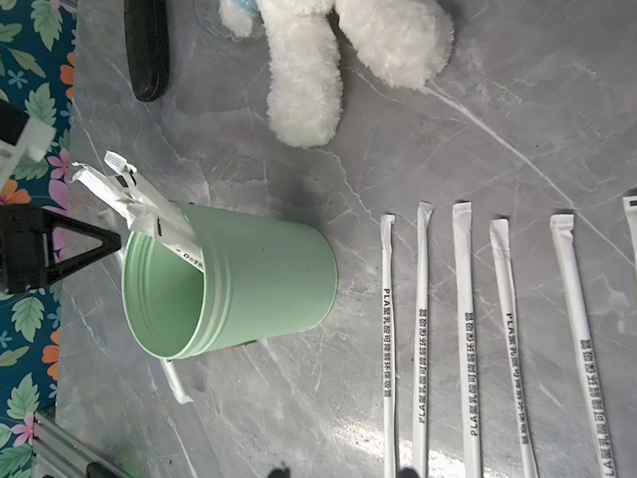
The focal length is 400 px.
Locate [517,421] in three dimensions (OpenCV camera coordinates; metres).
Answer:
(0.150, 0.128, 0.287)

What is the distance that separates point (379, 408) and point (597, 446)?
0.164m

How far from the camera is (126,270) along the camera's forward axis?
1.057 ft

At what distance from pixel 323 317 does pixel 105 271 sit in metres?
0.427

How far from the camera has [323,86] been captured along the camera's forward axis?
35.8cm

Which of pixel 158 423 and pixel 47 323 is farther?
pixel 47 323

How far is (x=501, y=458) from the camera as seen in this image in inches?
11.46

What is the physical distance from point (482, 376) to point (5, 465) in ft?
2.899

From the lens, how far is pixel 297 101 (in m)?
0.362

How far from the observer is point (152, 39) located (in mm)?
543

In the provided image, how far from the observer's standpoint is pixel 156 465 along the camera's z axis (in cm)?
53.9

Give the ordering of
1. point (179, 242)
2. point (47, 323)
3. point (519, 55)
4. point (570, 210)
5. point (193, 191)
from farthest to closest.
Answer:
point (47, 323) > point (193, 191) > point (519, 55) > point (570, 210) > point (179, 242)

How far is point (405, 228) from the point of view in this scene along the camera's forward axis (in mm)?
351

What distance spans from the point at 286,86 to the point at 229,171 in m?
0.154

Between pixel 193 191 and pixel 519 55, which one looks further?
pixel 193 191

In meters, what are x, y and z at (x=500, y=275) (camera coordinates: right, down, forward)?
(0.140, 0.027, 0.300)

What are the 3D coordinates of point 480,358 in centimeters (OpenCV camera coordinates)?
(12.9, 8.9, 30.6)

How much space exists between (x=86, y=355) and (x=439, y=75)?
26.04 inches

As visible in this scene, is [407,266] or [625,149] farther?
[407,266]

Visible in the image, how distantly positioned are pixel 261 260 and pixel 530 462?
0.244 metres

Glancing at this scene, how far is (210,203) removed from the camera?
1.648 ft

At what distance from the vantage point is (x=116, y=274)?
0.621 metres

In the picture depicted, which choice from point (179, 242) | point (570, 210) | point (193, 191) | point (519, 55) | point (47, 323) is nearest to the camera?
point (179, 242)
